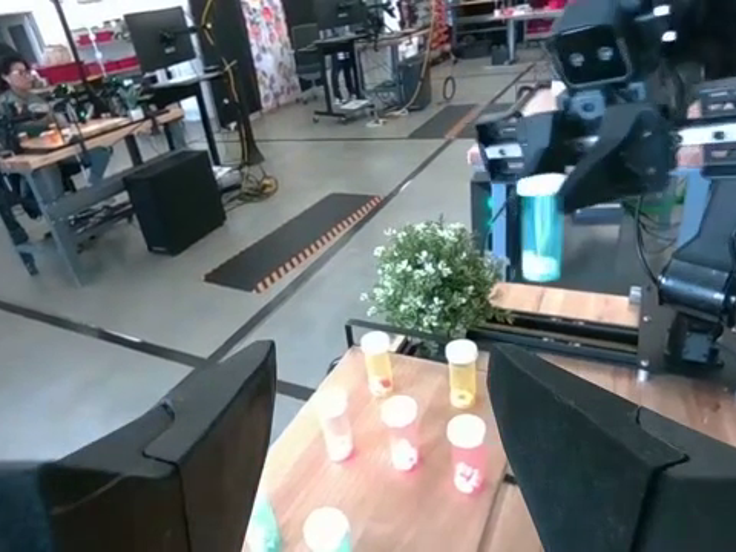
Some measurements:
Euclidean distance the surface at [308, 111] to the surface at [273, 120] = 0.50 m
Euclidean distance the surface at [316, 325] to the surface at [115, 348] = 1.02 m
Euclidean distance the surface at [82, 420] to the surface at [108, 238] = 2.12 m
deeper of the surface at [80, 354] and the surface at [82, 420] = The surface at [80, 354]
